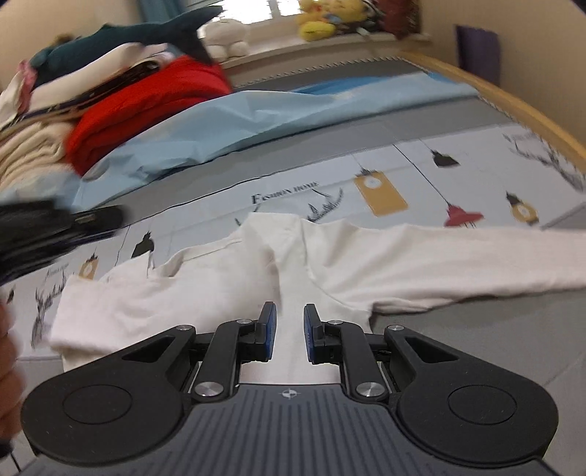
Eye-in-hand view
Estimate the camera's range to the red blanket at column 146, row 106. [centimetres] 60.0 centimetres.
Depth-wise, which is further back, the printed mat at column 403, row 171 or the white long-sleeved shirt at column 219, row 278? The printed mat.
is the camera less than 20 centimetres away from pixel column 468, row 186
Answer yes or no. No.
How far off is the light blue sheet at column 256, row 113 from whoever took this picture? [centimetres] 61.4 centimetres.
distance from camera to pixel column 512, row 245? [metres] 0.302 metres.
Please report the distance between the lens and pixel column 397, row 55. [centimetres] 100.3 centimetres.
